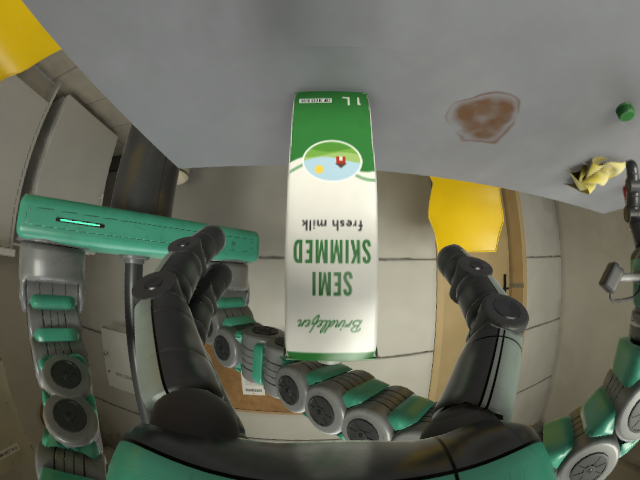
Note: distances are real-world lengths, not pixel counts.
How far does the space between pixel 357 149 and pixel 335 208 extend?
5.2 centimetres

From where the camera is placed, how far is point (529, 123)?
0.186m

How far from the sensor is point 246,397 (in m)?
1.344

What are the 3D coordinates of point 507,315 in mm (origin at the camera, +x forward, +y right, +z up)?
(65, 64, -26)

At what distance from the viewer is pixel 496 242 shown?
960mm

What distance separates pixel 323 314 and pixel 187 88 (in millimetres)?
225

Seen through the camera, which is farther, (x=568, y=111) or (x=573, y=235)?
(x=573, y=235)

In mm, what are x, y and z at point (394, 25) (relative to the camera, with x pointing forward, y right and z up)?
(116, 50, 143)

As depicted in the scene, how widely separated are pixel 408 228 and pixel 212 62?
1602mm

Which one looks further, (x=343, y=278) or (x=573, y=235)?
(x=573, y=235)

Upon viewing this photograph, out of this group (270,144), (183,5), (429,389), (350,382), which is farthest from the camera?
(429,389)

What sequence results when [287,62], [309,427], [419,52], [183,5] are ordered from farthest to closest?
[309,427] > [287,62] > [419,52] > [183,5]

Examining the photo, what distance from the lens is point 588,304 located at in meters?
1.281

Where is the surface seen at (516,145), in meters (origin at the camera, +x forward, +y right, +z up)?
(0.237, 0.258, 0.124)

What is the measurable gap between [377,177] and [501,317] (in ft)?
5.450

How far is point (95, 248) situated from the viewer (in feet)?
1.077

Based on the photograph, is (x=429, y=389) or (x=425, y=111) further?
(x=429, y=389)

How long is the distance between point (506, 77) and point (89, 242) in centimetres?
60.9

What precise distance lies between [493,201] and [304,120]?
3.759 feet

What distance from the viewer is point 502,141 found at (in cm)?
23.6

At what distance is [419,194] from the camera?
1638 millimetres

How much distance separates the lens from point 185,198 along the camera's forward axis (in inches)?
59.23

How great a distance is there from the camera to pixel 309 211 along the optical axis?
177mm
